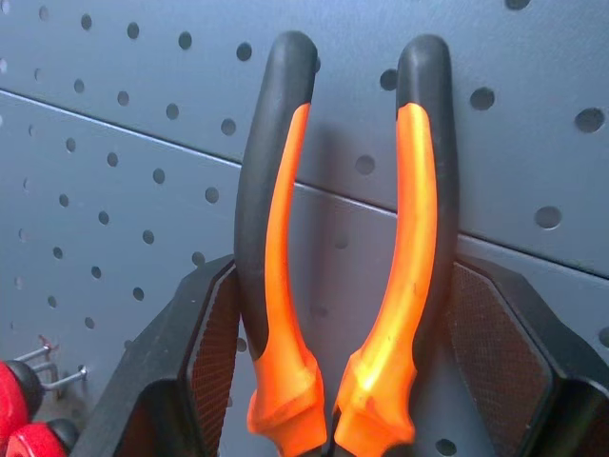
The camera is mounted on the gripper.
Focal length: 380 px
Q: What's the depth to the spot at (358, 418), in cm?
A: About 8.2 centimeters
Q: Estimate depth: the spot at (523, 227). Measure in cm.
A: About 9.6 centimeters
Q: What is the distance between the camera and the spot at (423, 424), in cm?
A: About 10.6 centimeters
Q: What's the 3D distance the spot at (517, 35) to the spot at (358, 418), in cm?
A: About 9.9 centimeters
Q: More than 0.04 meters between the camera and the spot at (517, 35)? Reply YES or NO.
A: YES
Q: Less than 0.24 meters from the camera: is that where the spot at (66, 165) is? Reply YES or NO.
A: YES
